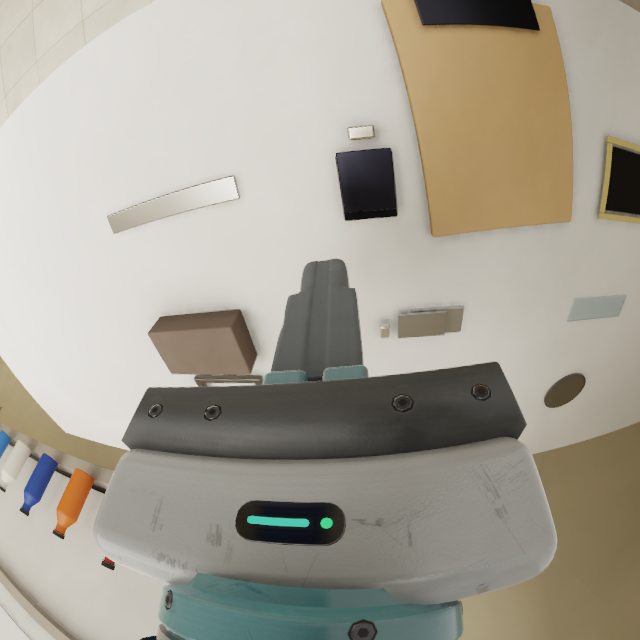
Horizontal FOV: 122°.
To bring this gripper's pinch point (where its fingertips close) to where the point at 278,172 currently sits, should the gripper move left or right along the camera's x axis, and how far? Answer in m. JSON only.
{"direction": "left", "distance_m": 0.034}

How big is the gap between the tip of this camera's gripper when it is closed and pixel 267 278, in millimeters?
115

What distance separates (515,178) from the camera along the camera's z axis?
0.171 metres

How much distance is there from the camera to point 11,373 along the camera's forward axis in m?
1.443

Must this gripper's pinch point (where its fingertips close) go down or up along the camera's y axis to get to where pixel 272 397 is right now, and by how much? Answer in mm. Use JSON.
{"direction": "down", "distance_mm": 36}

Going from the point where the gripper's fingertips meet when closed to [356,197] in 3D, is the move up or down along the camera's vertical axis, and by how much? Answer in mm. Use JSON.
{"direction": "up", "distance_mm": 68}

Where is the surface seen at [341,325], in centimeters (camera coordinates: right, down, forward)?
(0.7, 0.2, 10.0)

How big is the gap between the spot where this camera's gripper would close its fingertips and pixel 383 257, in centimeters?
9.8

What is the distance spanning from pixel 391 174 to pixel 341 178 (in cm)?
3.5

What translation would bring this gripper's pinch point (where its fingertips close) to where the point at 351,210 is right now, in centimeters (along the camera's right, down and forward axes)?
(1.8, -6.0, 5.4)

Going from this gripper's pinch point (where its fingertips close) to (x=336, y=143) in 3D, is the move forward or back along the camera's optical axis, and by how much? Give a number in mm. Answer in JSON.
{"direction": "forward", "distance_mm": 31}

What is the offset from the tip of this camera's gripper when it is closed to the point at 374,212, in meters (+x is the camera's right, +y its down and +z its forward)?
(0.036, -0.060, 0.056)

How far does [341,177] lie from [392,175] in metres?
0.035

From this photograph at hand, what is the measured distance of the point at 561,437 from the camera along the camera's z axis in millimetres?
384

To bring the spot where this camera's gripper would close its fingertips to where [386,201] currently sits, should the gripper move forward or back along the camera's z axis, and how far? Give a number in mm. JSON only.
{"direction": "forward", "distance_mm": 47}

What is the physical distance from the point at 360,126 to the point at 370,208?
0.197 feet

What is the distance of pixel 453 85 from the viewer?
141 mm

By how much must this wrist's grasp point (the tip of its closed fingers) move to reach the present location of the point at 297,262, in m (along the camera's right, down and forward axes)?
(-0.023, -0.029, 0.091)

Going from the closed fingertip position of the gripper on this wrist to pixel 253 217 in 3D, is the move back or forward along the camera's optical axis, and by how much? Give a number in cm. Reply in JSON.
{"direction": "forward", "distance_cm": 7.0}

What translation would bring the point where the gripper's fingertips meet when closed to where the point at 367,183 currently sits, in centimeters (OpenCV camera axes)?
(2.9, -7.6, 4.0)
